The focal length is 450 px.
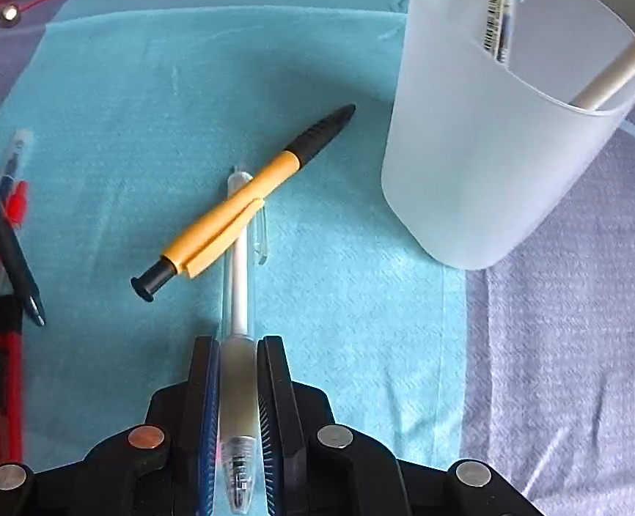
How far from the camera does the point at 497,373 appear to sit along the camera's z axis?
0.157 meters

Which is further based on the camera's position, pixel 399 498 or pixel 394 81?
pixel 394 81

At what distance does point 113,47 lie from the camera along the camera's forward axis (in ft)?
0.745

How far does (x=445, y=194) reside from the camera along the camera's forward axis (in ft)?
0.477

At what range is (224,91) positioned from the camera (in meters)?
0.211

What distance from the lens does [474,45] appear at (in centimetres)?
9.3

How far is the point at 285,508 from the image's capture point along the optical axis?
7.1 cm

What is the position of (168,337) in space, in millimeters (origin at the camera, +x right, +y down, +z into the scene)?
(-55, 30, 160)

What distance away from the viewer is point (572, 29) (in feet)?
0.386

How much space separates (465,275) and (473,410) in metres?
0.053

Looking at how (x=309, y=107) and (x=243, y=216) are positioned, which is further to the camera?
(x=309, y=107)

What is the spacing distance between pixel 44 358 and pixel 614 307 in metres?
0.240

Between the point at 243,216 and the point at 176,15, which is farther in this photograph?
the point at 176,15

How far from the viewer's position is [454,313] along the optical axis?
0.548ft

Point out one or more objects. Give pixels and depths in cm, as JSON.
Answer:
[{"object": "white pen", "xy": [239, 310], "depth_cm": 14.3}, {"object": "frosted cup", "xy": [497, 127], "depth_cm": 10.7}, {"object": "orange pen", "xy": [241, 204], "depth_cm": 16.1}]

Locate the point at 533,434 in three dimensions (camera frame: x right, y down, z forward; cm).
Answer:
(8.3, 6.5, 14.6)

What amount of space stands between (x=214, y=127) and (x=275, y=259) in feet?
0.245

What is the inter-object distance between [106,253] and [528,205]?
0.160 m
